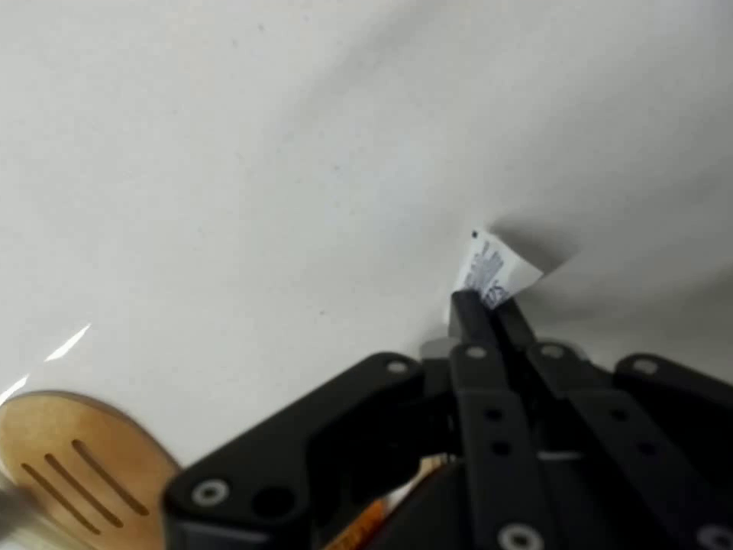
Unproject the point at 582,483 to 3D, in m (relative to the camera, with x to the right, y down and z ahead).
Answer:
(0.035, 0.033, 0.089)

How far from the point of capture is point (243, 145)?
157 millimetres

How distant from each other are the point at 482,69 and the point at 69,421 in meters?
0.178

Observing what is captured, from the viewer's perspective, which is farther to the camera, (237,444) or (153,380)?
(153,380)

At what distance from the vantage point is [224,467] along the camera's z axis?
0.091m

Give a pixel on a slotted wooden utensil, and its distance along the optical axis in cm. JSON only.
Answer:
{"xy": [79, 467], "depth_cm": 20.4}

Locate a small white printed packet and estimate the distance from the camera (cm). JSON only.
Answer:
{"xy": [487, 266], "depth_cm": 16.5}

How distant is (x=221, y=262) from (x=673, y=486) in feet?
0.441

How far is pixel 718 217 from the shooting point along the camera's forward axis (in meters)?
0.165

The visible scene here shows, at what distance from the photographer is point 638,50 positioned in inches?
5.67

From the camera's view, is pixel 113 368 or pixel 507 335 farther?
pixel 113 368

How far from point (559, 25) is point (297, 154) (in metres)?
0.076

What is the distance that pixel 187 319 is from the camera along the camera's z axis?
184 millimetres

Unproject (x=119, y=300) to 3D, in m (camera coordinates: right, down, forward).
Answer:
(-0.079, 0.008, 0.181)

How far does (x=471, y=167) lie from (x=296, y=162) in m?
0.050

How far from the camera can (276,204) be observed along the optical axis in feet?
0.541

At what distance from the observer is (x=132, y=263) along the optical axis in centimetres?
17.5

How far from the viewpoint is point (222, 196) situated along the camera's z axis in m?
0.164

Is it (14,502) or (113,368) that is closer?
(113,368)
